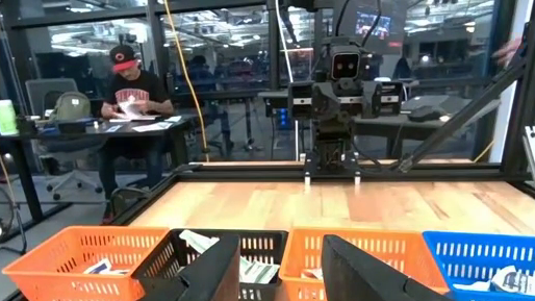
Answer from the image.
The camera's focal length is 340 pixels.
Sideways distance, fingertips to the orange bin seen at 398,248? Use cm.
=> 15.7 cm to the right
in my own camera frame should I move up or down so I'm pointing straight at the blue bin seen at 472,254
=> Down
Would you say the black bin seen at 173,254 is less than 20 cm from the gripper's fingertips?
=> No
By how much, and which way, is the blue bin seen at 472,254 off to the side of the gripper? Use cm.
=> 23.2 cm to the right
how much further forward from the fingertips to the blue bin seen at 472,254
Use cm.
=> 22.7 cm
Measured only along the gripper's pointing direction, how far away from the fingertips is the orange bin seen at 398,248? Use cm.
=> 24.4 cm
